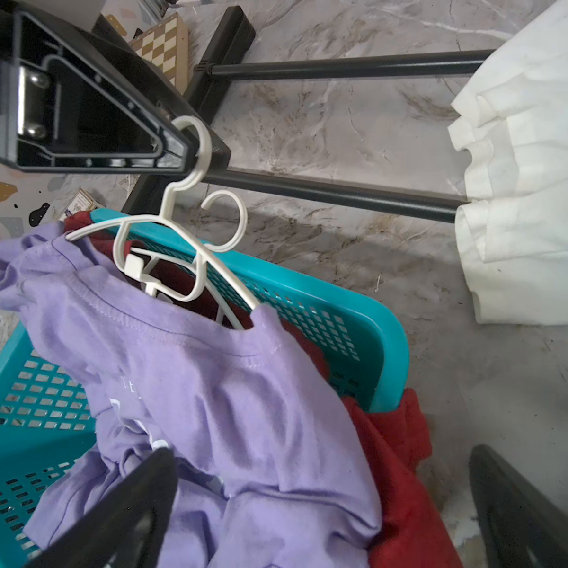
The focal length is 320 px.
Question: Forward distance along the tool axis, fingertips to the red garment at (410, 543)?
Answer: approximately 1.0cm

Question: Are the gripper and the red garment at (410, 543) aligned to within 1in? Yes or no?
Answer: no

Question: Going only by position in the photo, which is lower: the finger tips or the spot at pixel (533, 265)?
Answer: the finger tips

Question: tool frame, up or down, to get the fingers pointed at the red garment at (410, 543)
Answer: down

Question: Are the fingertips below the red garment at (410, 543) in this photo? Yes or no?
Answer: no

